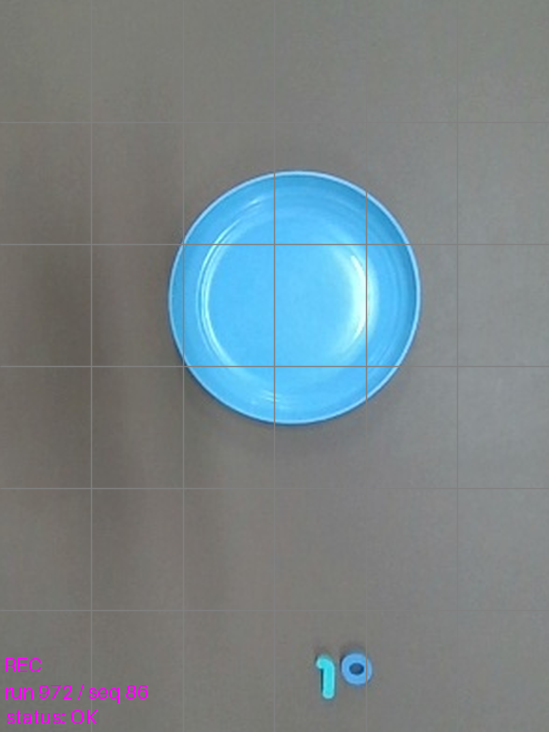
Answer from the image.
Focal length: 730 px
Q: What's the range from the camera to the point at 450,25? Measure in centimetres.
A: Approximately 58.1 cm
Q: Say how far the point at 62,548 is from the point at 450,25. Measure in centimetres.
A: Approximately 53.5 cm
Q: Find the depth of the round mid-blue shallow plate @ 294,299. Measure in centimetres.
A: Approximately 58.8 cm
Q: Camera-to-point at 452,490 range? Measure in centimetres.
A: Approximately 57.9 cm
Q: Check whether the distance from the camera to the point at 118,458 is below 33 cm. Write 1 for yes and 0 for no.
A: 0
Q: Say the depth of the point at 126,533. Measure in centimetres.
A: Approximately 60.9 cm
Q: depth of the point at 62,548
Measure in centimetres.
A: Approximately 61.6 cm
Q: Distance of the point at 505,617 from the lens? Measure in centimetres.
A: Approximately 57.3 cm
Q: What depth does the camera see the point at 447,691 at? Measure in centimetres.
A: Approximately 57.9 cm
